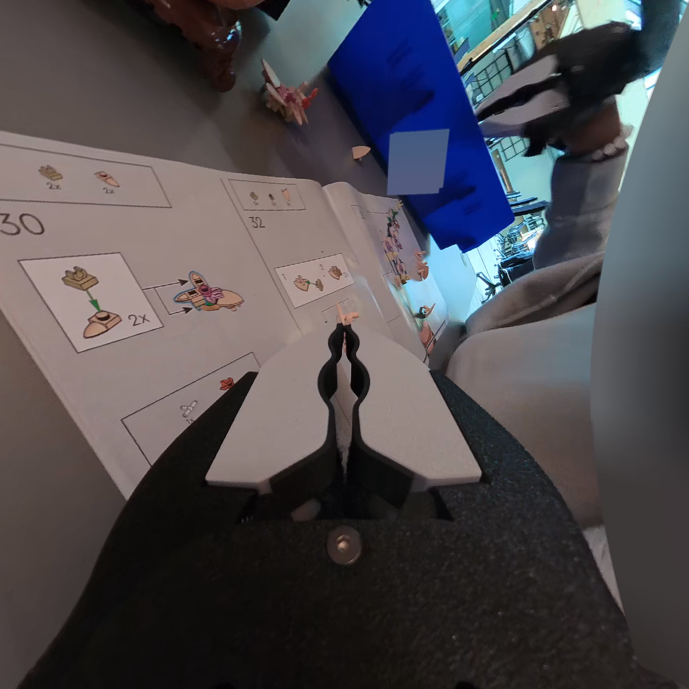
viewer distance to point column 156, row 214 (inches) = 4.6
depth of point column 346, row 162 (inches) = 11.3
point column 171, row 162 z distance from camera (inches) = 5.1
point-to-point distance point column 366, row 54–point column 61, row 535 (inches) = 16.0
